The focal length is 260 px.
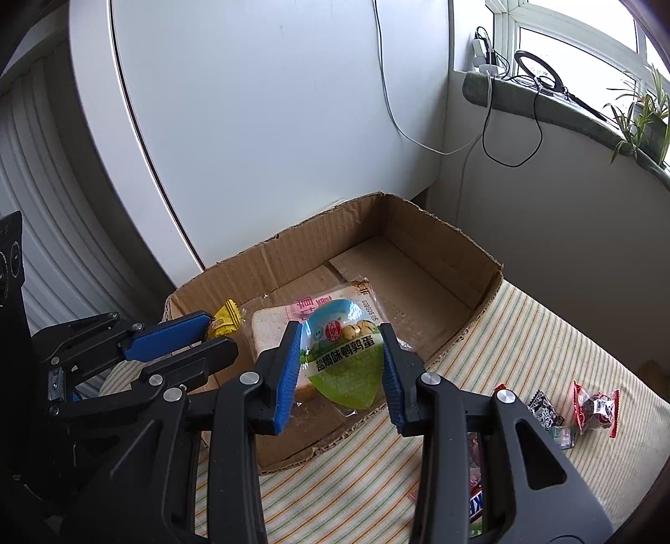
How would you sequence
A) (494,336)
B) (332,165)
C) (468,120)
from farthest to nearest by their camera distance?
(468,120), (332,165), (494,336)

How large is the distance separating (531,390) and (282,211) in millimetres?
352

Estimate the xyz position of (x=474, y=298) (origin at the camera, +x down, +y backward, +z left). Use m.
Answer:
(0.033, -0.226, -0.135)

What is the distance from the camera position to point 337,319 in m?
0.11

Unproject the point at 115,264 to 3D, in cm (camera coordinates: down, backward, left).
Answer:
(-0.1, -28.5, 33.4)

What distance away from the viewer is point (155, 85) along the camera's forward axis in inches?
5.48

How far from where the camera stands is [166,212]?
0.687 feet

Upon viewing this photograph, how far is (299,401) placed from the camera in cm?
16.4

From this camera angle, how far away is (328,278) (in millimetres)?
274

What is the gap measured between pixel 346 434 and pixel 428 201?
2.296 feet

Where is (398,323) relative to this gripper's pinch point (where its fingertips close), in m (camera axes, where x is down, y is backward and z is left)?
(0.017, -0.101, -0.056)

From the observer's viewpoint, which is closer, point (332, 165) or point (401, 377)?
point (401, 377)

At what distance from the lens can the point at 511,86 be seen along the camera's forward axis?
1.165 feet

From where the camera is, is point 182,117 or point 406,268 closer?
point 182,117

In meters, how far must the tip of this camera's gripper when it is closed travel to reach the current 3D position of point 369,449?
0.11

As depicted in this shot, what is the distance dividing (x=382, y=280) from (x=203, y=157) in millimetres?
222

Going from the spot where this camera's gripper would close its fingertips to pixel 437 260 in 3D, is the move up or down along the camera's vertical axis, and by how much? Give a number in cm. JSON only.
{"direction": "up", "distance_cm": 4.1}

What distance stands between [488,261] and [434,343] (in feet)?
0.28

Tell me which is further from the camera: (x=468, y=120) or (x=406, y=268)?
(x=468, y=120)

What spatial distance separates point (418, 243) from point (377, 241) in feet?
0.18

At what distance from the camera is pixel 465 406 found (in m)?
0.07

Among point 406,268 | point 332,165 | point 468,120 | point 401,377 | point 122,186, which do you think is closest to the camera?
point 401,377

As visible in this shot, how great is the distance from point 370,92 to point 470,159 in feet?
1.13

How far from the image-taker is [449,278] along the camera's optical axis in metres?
0.25

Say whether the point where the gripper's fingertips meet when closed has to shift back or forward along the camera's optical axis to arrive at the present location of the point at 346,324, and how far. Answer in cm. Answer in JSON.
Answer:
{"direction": "back", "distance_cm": 1.9}

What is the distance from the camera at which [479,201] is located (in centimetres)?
57.5

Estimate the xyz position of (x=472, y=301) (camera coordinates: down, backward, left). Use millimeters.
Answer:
(36, -228, -133)
